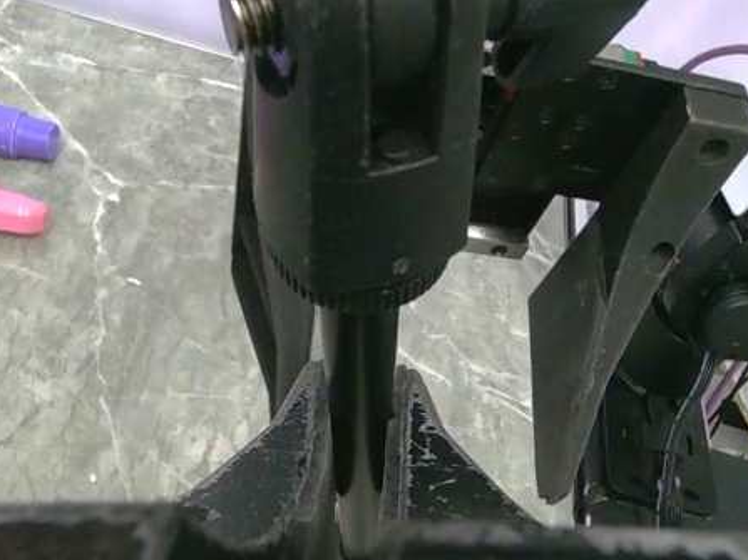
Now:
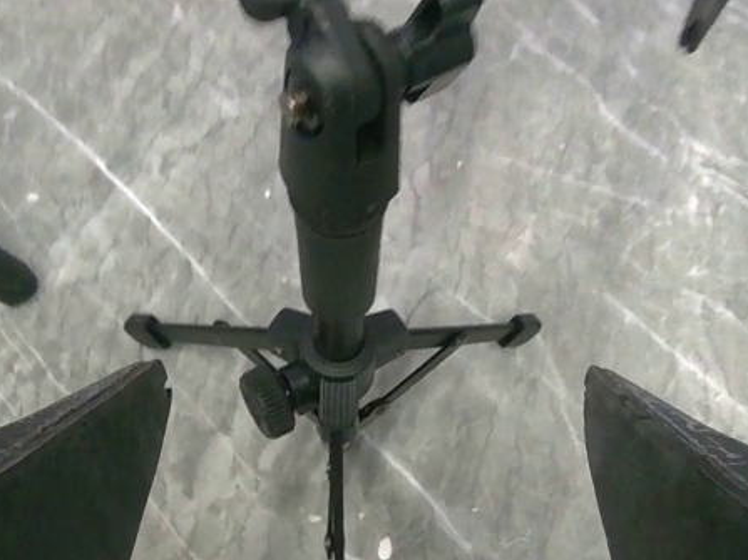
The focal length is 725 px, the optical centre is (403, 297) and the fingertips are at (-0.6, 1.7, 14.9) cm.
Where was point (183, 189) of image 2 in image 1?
[2, 489]
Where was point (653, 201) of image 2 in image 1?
[446, 425]
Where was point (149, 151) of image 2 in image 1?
out of view
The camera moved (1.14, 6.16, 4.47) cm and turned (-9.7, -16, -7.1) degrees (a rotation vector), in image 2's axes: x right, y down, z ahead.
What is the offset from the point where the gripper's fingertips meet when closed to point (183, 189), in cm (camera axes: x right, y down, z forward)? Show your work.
In image 1: (2, 489)
Lens distortion: small
Corrected for the turn = (2, 489) rotated by (9.7, 16, 7.1) degrees = (232, 316)
Disparity in y = 316 - 189 = 127 px
Pixels from centre = 316 - 297 = 19 px
Depth = (focal length × move down - pixels from centre × move ahead) / disparity = (725 × 6.16 - 19 × 4.47) / 127 = (4466 - 84.93) / 127 = 4381.07 / 127 = 34.5 cm
Right of the camera = (x - centre x) × depth / focal length = (183 - 403) × 34.5 / 725 = -10.5 cm
Down from the camera = (y - centre y) × depth / focal length = (189 - 297) × 34.5 / 725 = -5.1 cm
From the fingertips = (right, down, depth) - fingertips = (-10.5, -5.1, 34.5) - (-0.6, 1.7, 14.9) = (-9.9, -6.8, 19.6) cm
Between the fingers? no
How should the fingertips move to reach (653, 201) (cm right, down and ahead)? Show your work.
In image 1: (446, 425)
Lens distortion: small
Corrected for the turn = (446, 425) rotated by (9.7, 16, 7.1) degrees = (646, 321)
Disparity in y = 321 - 201 = 120 px
Pixels from centre = 321 - 297 = 24 px
Depth = (focal length × move down - pixels from centre × move ahead) / disparity = (725 × 6.16 - 24 × 4.47) / 120 = (4466 - 107.28) / 120 = 4358.72 / 120 = 36.3 cm
Right of the camera = (x - centre x) × depth / focal length = (653 - 403) × 36.3 / 725 = 12.5 cm
Down from the camera = (y - centre y) × depth / focal length = (201 - 297) × 36.3 / 725 = -4.8 cm
From the fingertips = (right, down, depth) - fingertips = (12.5, -4.8, 36.3) - (-0.6, 1.7, 14.9) = (13.1, -6.5, 21.4) cm
Between the fingers? no
